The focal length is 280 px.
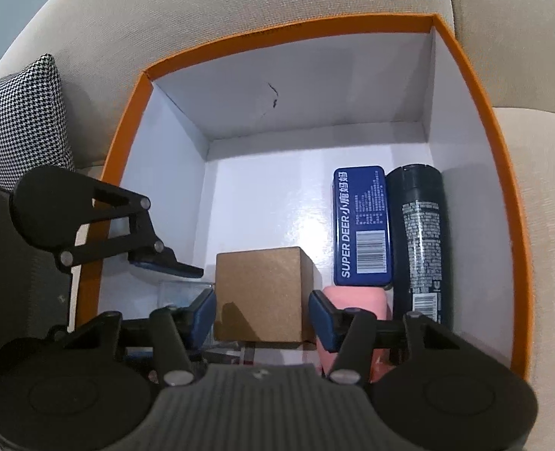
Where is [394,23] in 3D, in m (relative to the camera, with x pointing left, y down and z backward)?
(-0.083, -0.143, -0.148)

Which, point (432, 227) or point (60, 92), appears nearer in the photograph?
point (432, 227)

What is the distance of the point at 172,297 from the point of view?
212 mm

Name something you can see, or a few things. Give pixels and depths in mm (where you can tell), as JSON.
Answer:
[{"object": "houndstooth cushion", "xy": [22, 117]}, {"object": "dark aerosol can", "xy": [419, 239], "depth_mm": 178}, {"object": "brown cork-textured block", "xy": [262, 295], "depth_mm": 172}, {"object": "orange-rimmed box", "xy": [495, 133]}]

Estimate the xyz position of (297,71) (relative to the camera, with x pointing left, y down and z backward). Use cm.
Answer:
(-1.6, -12.2, -19.9)

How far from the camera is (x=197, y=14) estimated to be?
0.223m

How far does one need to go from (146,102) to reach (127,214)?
0.331 ft

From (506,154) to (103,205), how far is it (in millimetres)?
236

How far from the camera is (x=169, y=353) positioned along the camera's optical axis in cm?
6.4

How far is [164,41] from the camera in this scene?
0.807ft

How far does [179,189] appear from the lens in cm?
24.1

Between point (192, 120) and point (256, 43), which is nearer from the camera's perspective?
point (256, 43)

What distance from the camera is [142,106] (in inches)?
7.81

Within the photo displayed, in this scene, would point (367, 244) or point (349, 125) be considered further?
point (349, 125)

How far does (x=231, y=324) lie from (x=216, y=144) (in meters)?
0.187

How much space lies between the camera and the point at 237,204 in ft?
0.812

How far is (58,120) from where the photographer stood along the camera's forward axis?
0.287m

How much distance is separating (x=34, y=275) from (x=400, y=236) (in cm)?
23.1
